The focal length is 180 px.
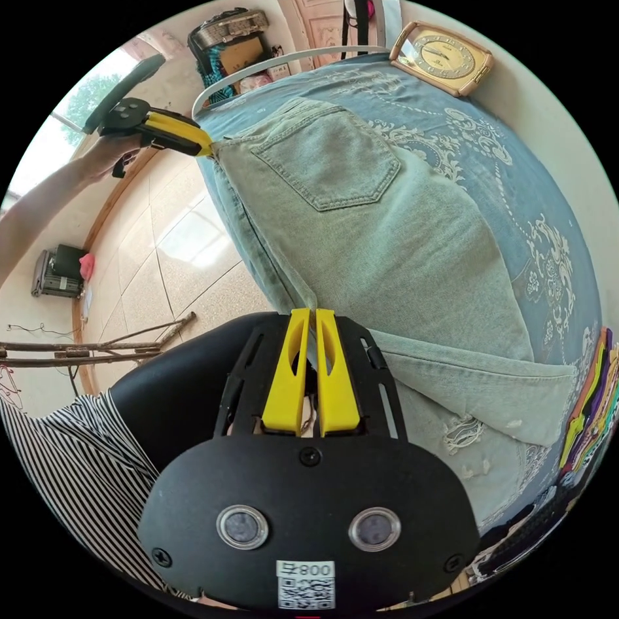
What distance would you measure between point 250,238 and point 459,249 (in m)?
0.28

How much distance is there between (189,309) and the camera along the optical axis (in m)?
0.90

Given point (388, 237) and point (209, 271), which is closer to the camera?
point (388, 237)

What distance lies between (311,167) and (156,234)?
1454 mm

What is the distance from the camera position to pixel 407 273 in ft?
0.67

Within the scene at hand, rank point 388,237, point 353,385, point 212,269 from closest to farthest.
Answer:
point 353,385, point 388,237, point 212,269

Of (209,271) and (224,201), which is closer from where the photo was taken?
(224,201)

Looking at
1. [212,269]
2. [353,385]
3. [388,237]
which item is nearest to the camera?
[353,385]

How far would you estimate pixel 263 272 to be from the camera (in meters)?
0.23

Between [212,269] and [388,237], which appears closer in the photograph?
[388,237]

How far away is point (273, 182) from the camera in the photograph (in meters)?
0.25

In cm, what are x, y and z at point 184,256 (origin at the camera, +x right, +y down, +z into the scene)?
(-77.1, -33.1, 95.0)

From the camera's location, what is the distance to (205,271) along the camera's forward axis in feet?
2.97

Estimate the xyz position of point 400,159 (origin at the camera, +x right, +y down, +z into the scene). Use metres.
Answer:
(0.146, -0.244, 0.217)

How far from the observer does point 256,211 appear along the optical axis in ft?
0.79

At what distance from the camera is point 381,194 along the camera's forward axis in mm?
220

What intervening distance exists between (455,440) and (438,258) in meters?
0.26

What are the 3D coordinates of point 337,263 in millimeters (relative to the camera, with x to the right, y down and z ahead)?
(35, -58, 223)

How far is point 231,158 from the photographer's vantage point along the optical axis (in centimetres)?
25.2

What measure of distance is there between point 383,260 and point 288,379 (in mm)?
193

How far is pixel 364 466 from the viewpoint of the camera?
40mm

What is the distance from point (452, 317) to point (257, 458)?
250 millimetres

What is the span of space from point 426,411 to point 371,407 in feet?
0.65
